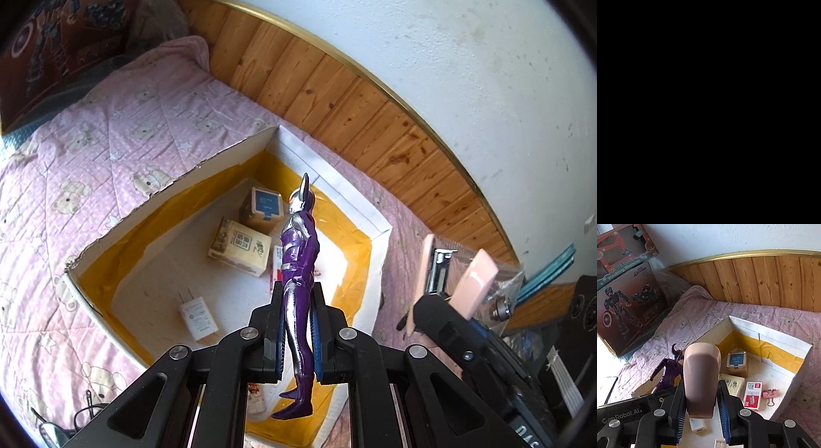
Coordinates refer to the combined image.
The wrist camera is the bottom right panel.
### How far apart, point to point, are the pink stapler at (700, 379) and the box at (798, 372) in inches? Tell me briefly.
Around 7.2 inches, point to point.

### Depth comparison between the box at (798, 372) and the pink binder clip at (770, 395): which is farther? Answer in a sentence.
The pink binder clip sits farther back.

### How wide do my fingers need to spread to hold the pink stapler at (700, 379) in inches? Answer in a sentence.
I'd put it at 0.9 inches.

